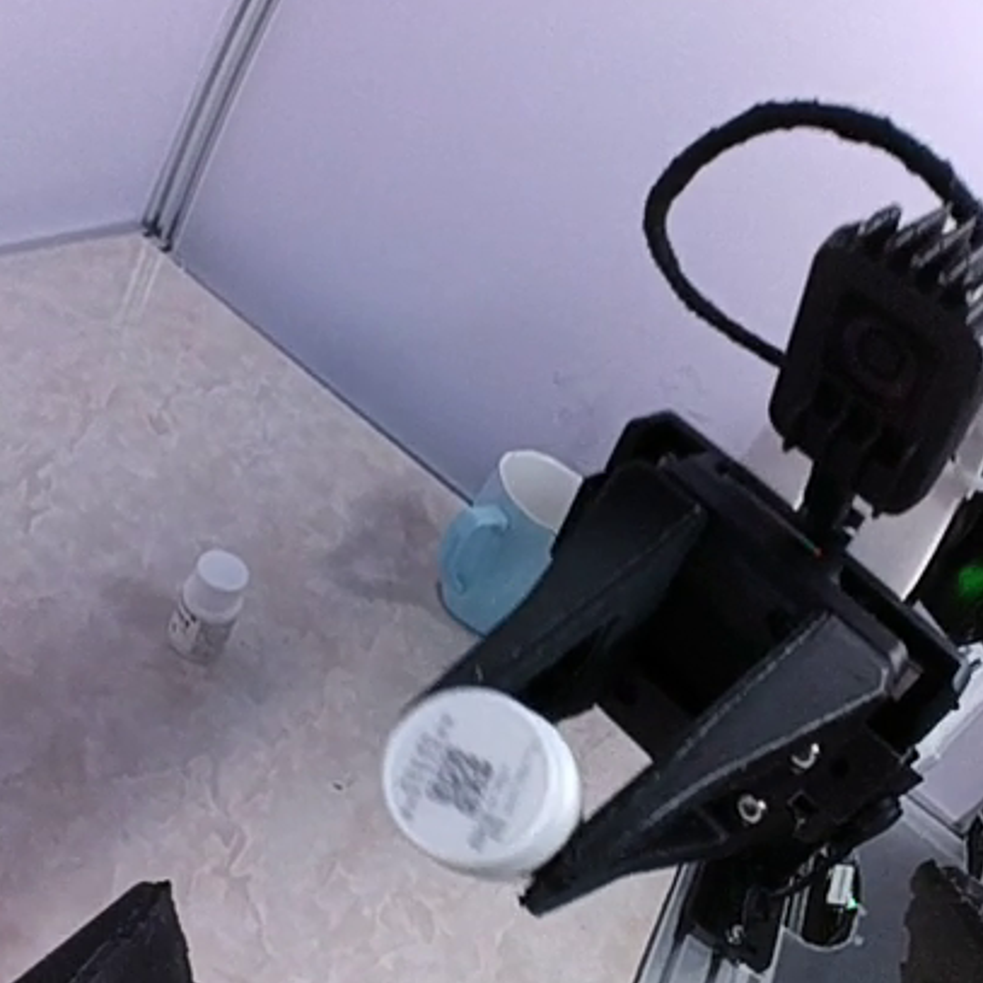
[request] Which way does the small white round vial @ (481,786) need to move relative to the camera to reach the pale blue mug, farther or closer?
[reply] farther
[request] The small white round vial is where the small white bottle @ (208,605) has to end up. Which way does it move, left or right?
[reply] right
[request] Which way must the pale blue mug move to reach the small white bottle, left or right?
[reply] left
[request] To get to the small white round vial, does the pale blue mug need to travel up or down in the frame?
[reply] down
